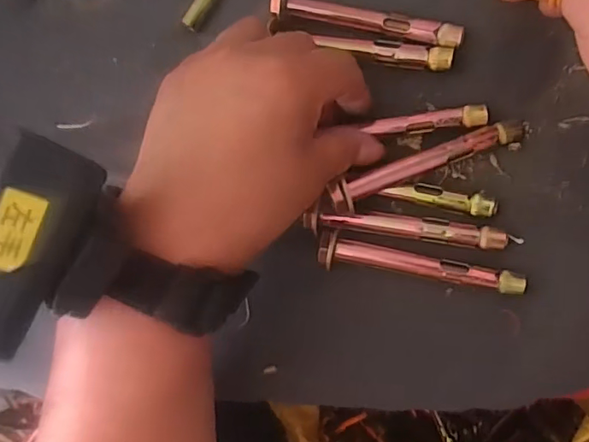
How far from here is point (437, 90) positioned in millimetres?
268

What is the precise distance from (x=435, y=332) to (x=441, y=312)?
0.011 metres

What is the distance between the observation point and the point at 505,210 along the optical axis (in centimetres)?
25.6

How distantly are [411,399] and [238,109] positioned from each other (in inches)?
6.76

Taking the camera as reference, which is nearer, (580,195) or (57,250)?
(57,250)

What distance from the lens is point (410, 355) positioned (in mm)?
263

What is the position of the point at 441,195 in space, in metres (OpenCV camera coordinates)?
(0.077, -0.013, 0.258)

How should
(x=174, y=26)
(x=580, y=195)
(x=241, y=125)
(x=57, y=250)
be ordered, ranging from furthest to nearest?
(x=174, y=26), (x=580, y=195), (x=241, y=125), (x=57, y=250)

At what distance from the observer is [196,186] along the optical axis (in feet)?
0.655

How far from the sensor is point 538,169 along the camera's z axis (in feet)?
0.837

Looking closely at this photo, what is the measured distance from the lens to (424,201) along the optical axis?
260 millimetres

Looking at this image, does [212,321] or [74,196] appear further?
[212,321]

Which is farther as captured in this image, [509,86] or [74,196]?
[509,86]

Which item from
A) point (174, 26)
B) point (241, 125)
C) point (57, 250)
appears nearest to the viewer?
point (57, 250)

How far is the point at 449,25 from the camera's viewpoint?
262 mm

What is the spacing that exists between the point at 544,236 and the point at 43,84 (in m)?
0.314

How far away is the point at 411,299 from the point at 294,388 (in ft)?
0.264

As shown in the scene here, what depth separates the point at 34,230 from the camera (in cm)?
16.8

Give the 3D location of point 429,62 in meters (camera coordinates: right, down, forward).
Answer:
(0.072, -0.082, 0.265)

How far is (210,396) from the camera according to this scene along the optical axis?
0.818ft

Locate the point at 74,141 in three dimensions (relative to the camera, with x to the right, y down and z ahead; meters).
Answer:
(-0.134, -0.048, 0.332)

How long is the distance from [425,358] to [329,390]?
2.16 inches

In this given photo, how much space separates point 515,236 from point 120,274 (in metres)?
0.187
